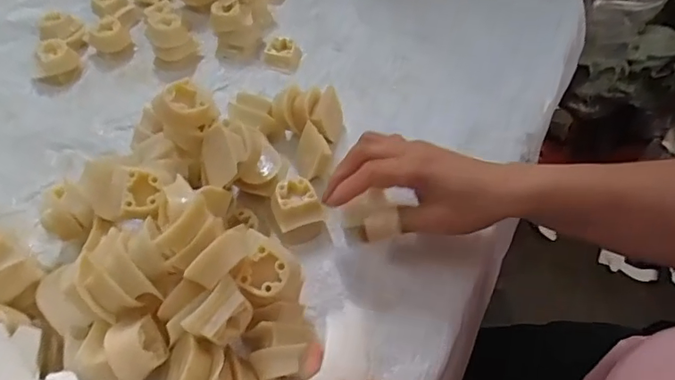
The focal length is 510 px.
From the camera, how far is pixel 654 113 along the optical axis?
1282 millimetres

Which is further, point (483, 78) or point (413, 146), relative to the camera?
point (483, 78)

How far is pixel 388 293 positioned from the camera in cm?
38.8

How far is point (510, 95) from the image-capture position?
0.52m

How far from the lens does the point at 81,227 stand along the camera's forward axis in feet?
1.27

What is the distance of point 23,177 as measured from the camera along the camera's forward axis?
1.512ft

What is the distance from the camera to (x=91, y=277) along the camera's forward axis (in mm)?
310

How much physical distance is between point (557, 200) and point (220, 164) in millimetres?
246

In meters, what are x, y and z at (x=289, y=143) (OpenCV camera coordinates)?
(-0.045, -0.044, 0.480)

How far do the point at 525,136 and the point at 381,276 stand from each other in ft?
0.66

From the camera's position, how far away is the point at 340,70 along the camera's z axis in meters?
0.54

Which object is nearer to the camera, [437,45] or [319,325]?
[319,325]

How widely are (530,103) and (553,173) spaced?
173mm

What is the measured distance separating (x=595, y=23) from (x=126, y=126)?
1.06 m

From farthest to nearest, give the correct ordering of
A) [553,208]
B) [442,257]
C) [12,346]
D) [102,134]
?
[102,134], [442,257], [553,208], [12,346]

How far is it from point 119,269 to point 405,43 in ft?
1.26

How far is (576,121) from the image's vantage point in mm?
1333

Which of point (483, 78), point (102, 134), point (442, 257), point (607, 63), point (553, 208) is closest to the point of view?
point (553, 208)

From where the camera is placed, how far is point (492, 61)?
0.55m

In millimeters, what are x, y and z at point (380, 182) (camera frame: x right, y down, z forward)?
(29, -5, 343)

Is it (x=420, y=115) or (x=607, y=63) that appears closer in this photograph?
(x=420, y=115)

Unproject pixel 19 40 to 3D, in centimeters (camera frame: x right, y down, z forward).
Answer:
(-35.2, -16.6, 56.2)

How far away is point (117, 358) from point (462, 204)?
237 millimetres
